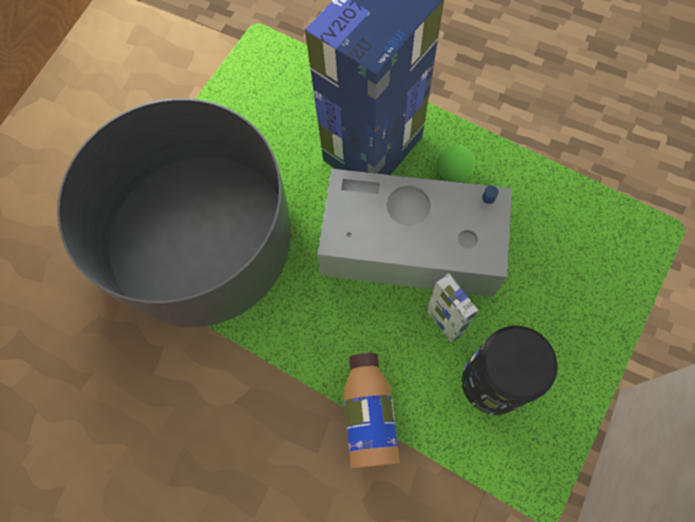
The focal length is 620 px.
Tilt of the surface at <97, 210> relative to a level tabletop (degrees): 87°
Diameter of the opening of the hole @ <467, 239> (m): 0.02 m
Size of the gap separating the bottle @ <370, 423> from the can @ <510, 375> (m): 0.07 m
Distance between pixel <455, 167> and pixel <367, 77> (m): 0.20 m
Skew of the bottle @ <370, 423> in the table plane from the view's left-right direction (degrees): 84°
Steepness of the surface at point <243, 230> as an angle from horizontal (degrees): 0°
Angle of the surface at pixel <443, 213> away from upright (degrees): 90°
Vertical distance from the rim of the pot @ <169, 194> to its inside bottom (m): 0.11 m
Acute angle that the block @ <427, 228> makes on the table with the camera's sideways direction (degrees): 8°
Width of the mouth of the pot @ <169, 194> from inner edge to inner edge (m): 0.21 m
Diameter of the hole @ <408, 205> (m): 0.05 m
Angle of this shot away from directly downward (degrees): 19°
